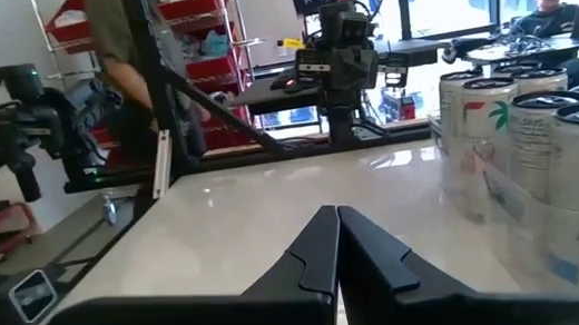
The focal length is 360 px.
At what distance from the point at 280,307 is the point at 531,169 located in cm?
32.5

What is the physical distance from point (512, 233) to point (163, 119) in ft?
2.24

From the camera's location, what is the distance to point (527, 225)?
0.888 feet

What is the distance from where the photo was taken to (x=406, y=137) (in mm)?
740

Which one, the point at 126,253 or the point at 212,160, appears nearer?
the point at 126,253

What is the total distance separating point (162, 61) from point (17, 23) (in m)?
2.72

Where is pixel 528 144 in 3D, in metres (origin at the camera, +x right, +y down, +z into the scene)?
(0.199, -0.015, 0.290)

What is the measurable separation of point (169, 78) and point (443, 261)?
633mm

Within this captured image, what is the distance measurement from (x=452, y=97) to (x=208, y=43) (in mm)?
3349

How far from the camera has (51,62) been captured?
294.5cm

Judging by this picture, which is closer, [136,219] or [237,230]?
[237,230]

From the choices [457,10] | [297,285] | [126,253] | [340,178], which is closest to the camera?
[297,285]

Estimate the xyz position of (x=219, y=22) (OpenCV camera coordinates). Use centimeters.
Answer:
(-64.4, -130.4, 339.0)

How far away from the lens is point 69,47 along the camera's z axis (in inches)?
120.57

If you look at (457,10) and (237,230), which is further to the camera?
(457,10)

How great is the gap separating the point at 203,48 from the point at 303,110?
2.48m

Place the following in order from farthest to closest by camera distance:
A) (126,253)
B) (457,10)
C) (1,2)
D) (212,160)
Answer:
(457,10) → (1,2) → (212,160) → (126,253)

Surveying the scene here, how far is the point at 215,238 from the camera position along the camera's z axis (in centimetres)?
49.0

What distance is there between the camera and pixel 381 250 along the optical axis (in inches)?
2.91

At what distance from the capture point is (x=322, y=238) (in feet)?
0.27

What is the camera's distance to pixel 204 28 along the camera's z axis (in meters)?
3.47

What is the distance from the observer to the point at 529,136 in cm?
28.8

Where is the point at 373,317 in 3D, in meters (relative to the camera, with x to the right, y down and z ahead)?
(0.016, 0.030, 0.068)
